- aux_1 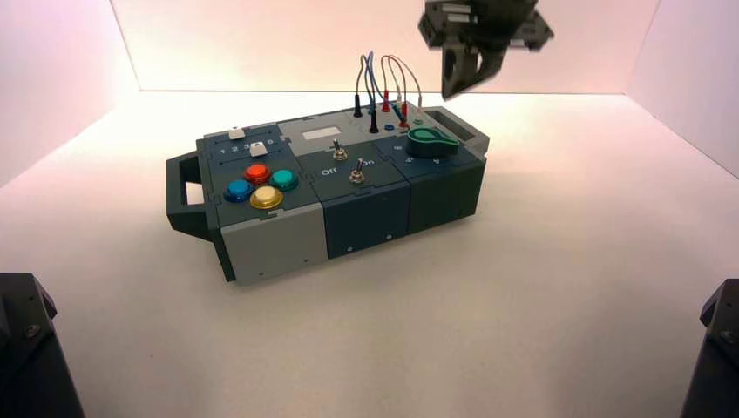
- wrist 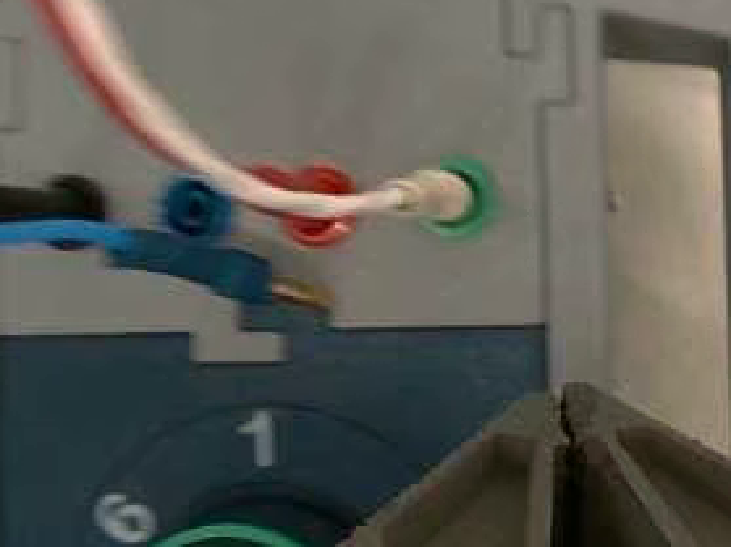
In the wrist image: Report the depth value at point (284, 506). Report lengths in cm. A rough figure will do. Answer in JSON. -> {"value_cm": 19}
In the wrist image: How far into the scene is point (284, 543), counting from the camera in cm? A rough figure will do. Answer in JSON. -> {"value_cm": 18}
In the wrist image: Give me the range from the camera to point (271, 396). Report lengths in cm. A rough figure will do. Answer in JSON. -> {"value_cm": 20}
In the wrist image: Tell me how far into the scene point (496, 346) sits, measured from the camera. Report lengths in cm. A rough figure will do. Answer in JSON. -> {"value_cm": 19}
